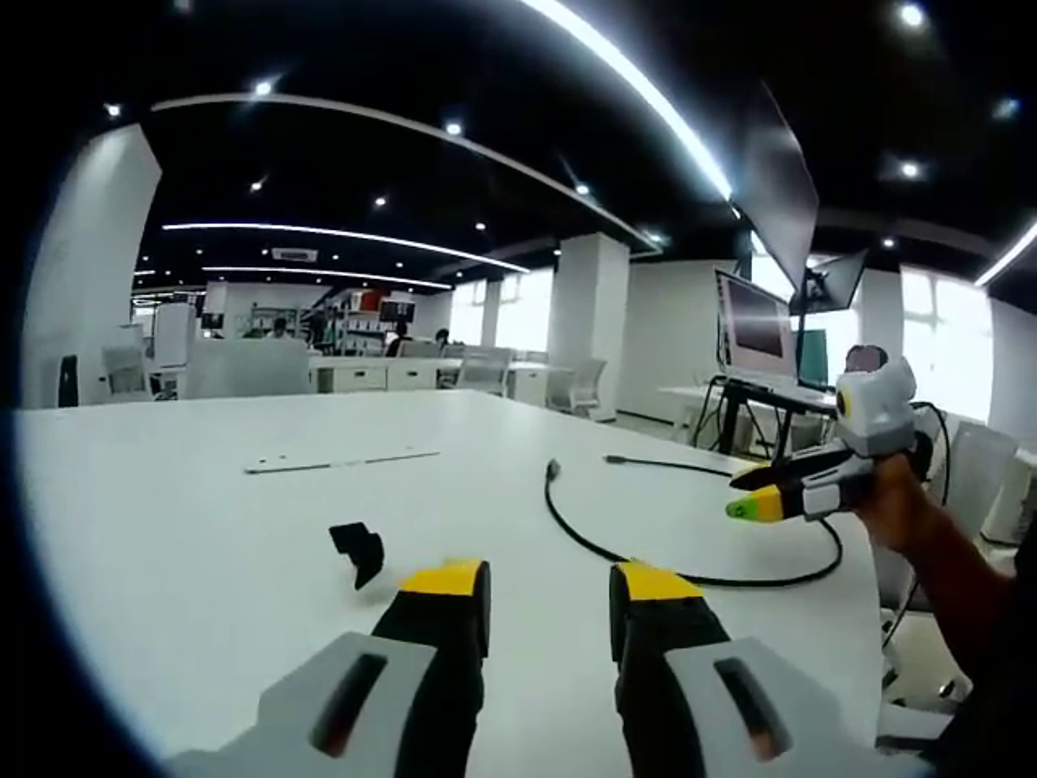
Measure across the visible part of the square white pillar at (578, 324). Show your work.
Real span ≈ 101.6 cm
Edge pixels: (551, 322), (622, 328)
Span in pixels = sqrt((622 - 551)^2 + (328 - 322)^2) = 71 px
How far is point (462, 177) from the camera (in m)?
3.151
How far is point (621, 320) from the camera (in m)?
4.744
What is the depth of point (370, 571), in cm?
18.0
